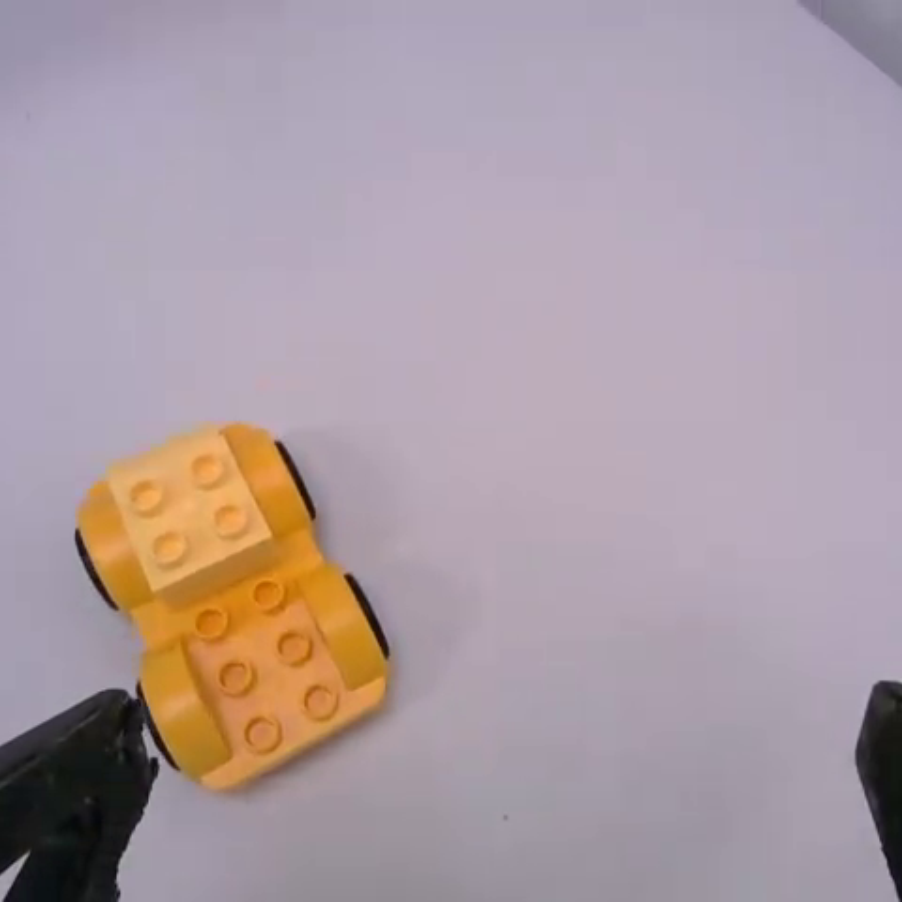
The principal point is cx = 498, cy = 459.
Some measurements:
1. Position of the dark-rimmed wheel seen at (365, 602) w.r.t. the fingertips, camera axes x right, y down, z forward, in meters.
-0.036, 0.003, 0.103
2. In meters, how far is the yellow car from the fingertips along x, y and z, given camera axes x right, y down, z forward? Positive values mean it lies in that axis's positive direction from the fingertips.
-0.062, 0.017, 0.097
